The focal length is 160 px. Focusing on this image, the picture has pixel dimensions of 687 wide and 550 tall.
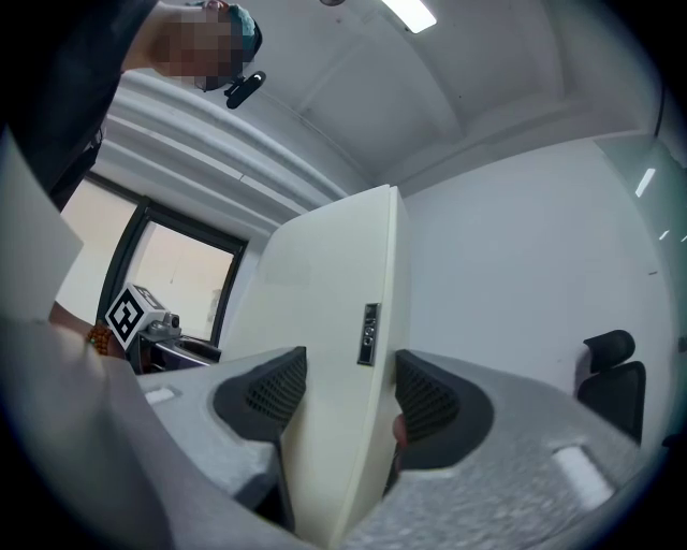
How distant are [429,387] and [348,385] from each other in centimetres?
4.9

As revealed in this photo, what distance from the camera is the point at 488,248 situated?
2.934 feet

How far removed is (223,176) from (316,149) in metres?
1.283

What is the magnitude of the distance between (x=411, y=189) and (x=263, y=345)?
6.711 ft

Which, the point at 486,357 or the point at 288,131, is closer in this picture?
the point at 486,357

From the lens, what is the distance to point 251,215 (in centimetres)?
107.2

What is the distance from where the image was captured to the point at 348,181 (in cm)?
199.9

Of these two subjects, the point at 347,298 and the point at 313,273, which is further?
the point at 313,273

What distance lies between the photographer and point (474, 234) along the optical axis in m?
0.992

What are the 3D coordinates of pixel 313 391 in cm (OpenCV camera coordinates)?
(-2.2, 8.2, 9.4)

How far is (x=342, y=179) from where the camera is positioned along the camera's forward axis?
192.9 cm

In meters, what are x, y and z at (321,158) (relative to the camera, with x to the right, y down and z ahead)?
(-0.307, -1.387, 1.753)

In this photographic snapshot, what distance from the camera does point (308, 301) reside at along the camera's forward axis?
0.125 m

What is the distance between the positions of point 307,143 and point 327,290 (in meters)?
2.232

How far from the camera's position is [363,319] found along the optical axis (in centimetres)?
10.1

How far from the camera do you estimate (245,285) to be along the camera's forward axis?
1004 millimetres

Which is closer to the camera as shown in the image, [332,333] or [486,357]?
[332,333]

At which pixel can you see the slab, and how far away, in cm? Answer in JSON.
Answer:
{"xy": [322, 344], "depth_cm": 10.5}
